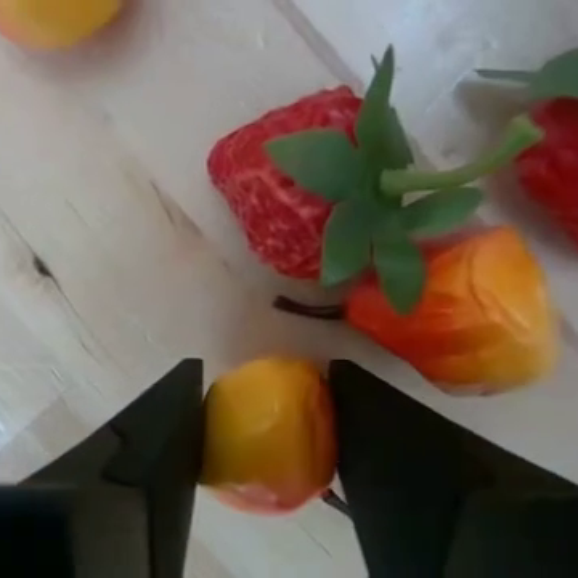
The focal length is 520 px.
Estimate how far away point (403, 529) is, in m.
0.070
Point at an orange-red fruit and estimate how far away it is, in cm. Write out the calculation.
Position in the image: (268, 448)
Opposite edges: (269, 358), (269, 512)
Size in pixels = 512 - 358 = 154 px
Actual size ≈ 2.7 cm
Depth = focal length · actual size / size in pixels = 520 · 2.7 / 154 = 9.1 cm
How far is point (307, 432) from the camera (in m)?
0.091
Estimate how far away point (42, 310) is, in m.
0.122
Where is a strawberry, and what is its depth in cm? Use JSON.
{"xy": [315, 177], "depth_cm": 7.5}
